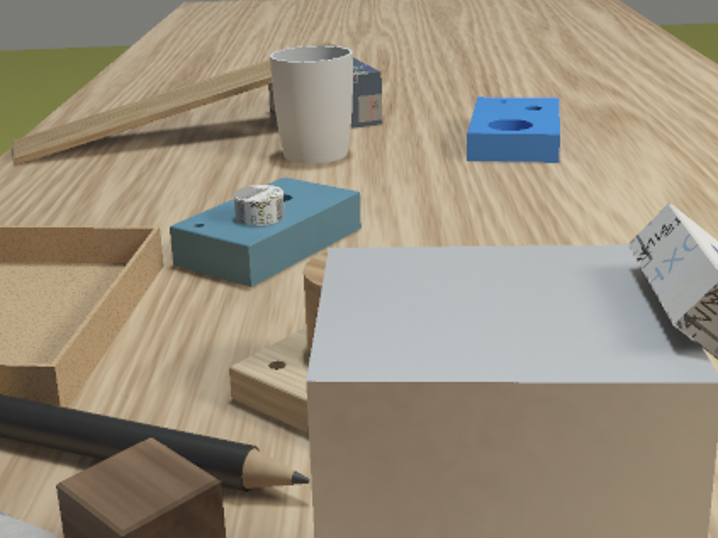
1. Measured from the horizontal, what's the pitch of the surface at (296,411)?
about 90°
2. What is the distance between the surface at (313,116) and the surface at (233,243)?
about 18.4 centimetres
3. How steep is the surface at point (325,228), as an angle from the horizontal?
about 90°
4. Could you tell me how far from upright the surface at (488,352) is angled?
about 90°
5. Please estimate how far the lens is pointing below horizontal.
about 23°
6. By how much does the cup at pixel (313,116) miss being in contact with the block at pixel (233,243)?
about 8.6 centimetres
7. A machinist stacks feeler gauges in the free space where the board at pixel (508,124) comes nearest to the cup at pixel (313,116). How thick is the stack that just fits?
about 7.4 centimetres
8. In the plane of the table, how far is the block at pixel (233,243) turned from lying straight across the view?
about 55°
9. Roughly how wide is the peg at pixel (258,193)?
about 2.4 centimetres
